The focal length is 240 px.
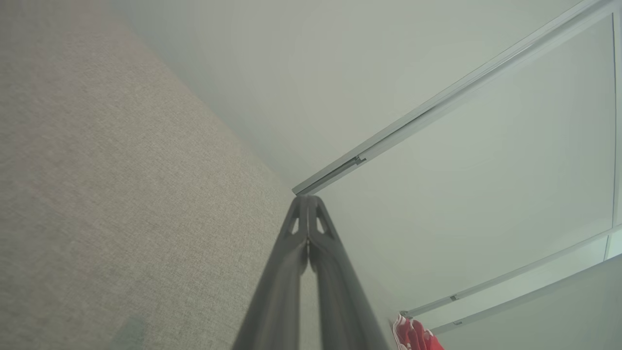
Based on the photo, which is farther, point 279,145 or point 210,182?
point 279,145

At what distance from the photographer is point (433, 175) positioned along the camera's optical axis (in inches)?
31.92

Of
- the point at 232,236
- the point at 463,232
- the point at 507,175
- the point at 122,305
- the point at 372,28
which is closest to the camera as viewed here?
the point at 122,305

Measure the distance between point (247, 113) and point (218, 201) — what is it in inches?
17.62

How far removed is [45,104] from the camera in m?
0.162

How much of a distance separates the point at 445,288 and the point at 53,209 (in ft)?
4.489

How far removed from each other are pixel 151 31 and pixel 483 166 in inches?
40.27

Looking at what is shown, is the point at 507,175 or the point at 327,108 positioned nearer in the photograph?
the point at 327,108

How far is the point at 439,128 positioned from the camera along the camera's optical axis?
0.725m

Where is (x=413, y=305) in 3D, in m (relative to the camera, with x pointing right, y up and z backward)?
(0.518, -0.618, -1.202)

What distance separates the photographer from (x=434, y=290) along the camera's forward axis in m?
1.145

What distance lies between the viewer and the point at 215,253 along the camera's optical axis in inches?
8.62

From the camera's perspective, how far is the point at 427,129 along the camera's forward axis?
0.726 meters

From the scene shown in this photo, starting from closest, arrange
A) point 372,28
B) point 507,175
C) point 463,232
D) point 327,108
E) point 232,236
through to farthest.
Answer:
point 232,236, point 372,28, point 327,108, point 507,175, point 463,232

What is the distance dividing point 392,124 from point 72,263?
723mm

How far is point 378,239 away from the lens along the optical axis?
956mm

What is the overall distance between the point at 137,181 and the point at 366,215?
0.788 metres

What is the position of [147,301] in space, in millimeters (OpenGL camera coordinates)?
(-108, -78, -155)

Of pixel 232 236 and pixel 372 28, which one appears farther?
pixel 372 28

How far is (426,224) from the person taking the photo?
92.2cm

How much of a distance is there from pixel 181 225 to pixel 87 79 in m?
0.156

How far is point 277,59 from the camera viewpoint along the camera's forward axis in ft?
1.905

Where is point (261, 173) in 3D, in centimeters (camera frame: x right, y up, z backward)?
(-8.4, 1.9, -40.0)
